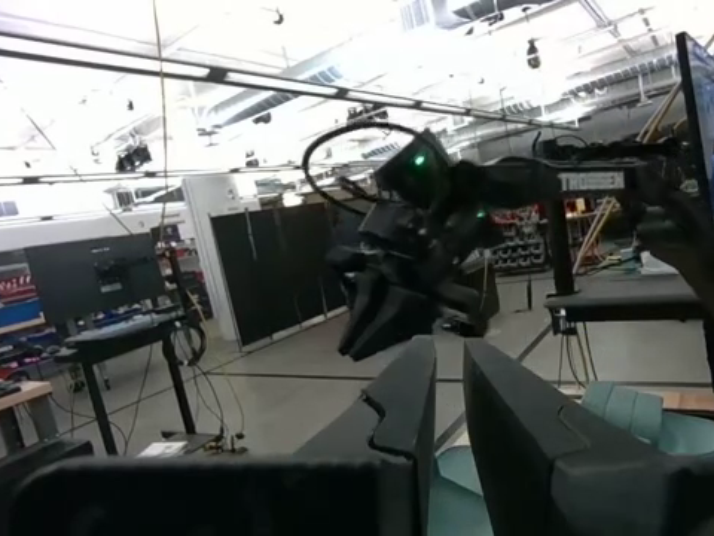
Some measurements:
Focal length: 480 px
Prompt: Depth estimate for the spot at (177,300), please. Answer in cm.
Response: ~323.3 cm

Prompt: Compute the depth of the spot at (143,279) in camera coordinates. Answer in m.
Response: ~3.116 m

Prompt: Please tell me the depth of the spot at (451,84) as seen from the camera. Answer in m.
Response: ~4.717 m

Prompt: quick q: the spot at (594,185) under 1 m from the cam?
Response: Yes

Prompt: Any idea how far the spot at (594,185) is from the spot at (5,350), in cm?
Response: ~317.9 cm

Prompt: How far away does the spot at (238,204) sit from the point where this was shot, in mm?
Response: ~5525 mm

